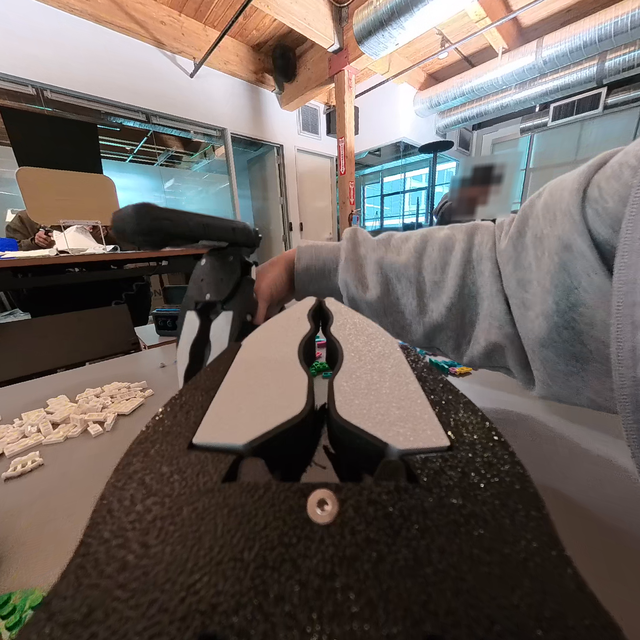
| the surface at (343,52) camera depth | 127.1in |
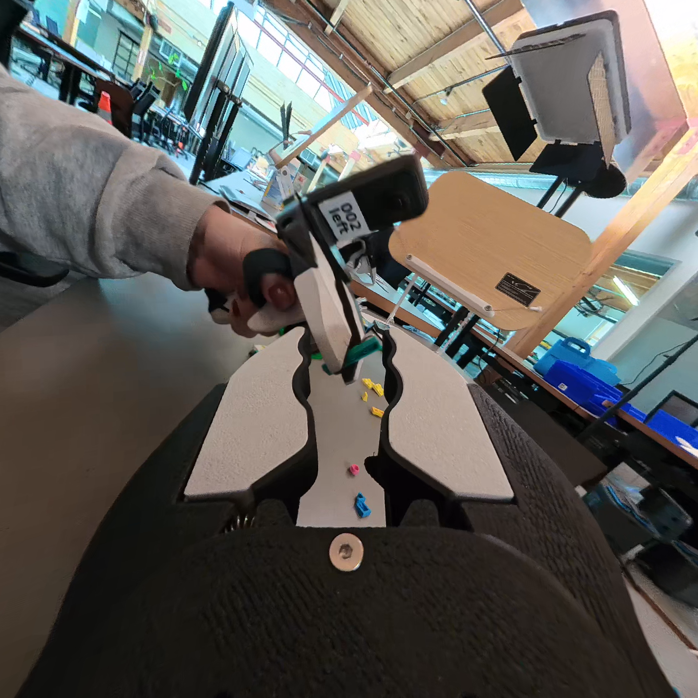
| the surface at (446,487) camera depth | 2.5in |
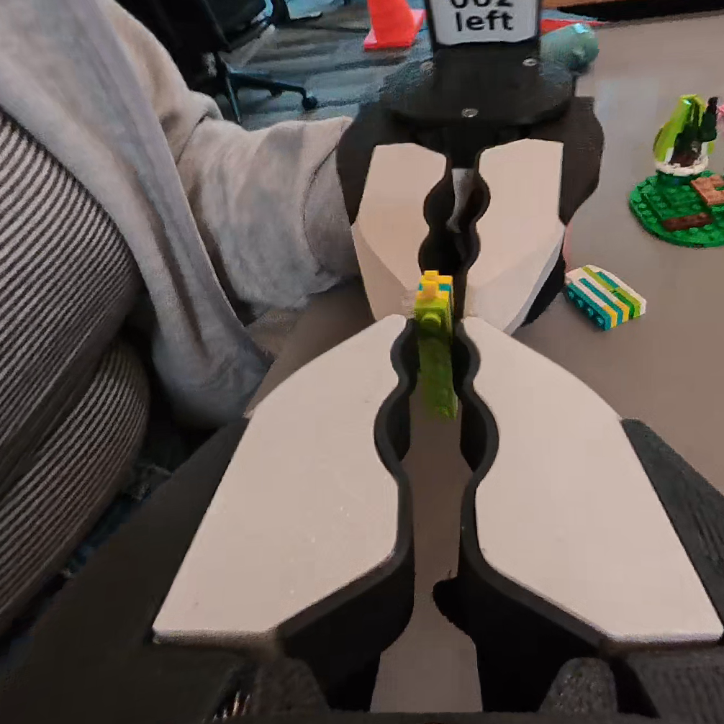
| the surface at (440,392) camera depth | 6.0in |
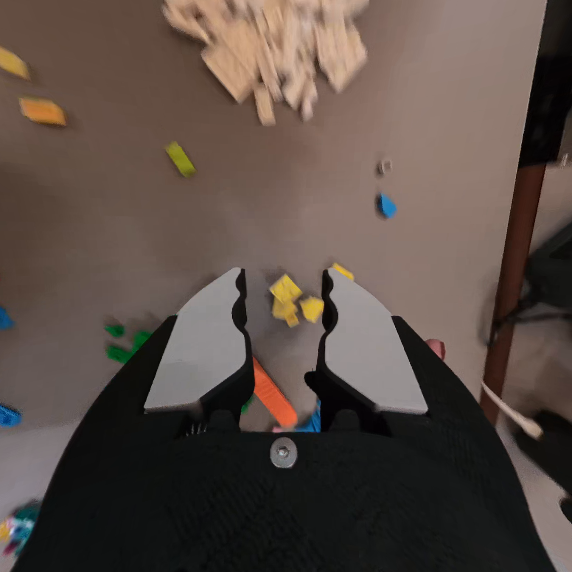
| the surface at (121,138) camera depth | 5.6in |
